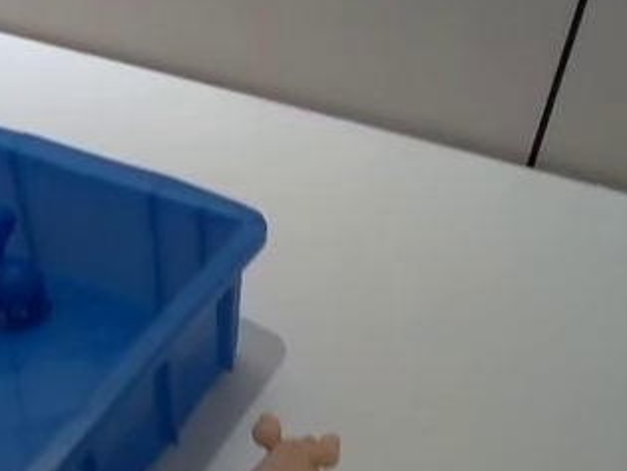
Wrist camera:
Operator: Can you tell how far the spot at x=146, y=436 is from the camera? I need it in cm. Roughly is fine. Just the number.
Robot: 28
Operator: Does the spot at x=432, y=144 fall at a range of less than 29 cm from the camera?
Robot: no
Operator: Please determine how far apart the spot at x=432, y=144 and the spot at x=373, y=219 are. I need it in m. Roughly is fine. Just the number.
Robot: 0.09
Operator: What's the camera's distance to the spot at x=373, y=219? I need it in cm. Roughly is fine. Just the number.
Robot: 44
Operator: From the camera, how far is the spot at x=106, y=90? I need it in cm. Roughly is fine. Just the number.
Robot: 54
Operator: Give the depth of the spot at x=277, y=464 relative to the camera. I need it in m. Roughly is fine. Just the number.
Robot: 0.25
